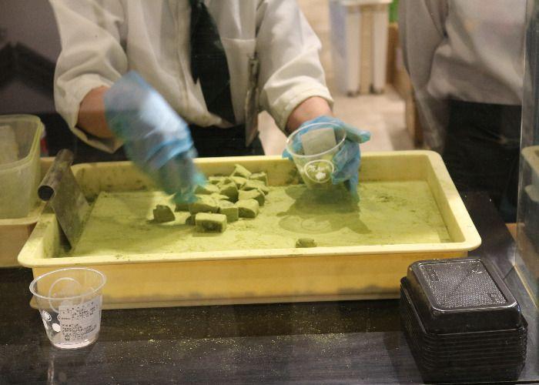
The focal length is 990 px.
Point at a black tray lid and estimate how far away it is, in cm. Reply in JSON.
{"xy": [460, 296], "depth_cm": 113.4}
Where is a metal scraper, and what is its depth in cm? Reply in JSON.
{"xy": [65, 196], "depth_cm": 136.4}
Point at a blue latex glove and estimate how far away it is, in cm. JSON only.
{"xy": [153, 135], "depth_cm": 126.4}
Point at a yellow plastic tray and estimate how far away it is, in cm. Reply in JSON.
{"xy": [261, 262], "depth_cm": 123.1}
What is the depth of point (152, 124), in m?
1.261
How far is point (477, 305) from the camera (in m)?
1.118
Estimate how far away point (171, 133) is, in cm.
127.2
